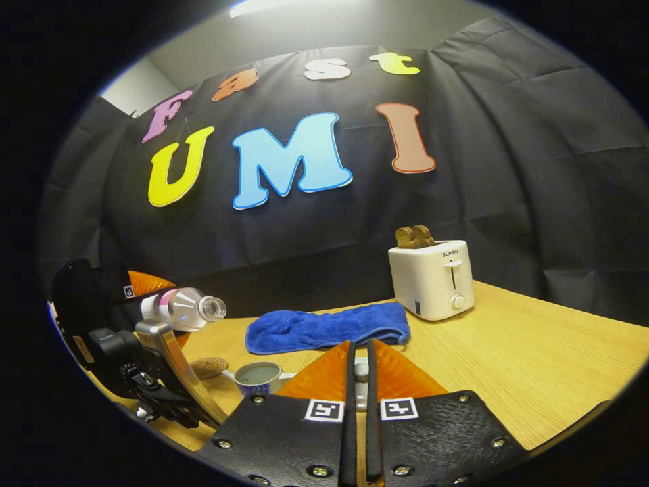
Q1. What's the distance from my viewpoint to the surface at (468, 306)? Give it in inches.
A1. About 13.2 in.

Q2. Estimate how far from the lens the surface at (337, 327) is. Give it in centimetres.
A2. The depth is 39.2 cm.

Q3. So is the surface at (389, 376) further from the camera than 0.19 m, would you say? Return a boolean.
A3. false

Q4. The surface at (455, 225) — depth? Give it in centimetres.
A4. Roughly 58.5 cm from the viewpoint.

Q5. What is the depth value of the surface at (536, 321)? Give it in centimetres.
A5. About 19.5 cm.

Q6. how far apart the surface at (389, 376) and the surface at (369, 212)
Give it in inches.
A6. roughly 21.7 in

